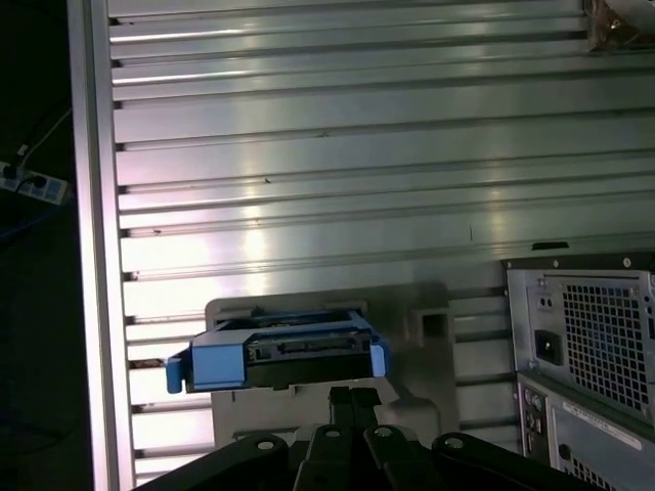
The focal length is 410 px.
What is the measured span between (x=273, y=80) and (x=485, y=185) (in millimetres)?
222

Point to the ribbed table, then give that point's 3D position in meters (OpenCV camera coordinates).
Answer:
(358, 102), at (0.032, -0.138, 0.381)

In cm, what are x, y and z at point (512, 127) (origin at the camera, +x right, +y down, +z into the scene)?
(17.8, -11.7, 38.3)

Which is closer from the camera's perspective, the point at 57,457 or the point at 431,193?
the point at 431,193

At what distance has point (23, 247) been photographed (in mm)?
1167

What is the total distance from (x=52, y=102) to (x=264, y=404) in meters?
1.276

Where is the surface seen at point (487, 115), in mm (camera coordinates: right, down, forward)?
(154, -128, 383)

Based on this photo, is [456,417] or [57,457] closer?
[456,417]

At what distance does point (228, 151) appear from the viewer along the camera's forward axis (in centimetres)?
37.6

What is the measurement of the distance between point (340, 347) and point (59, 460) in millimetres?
1347

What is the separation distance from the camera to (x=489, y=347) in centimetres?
37.3

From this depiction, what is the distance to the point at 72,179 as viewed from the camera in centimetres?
119.1

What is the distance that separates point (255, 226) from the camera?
37.4 cm

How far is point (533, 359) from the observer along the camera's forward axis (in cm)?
35.1

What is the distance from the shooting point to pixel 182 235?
37.2cm

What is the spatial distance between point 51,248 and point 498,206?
124.6 cm

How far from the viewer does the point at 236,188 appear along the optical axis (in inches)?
14.76
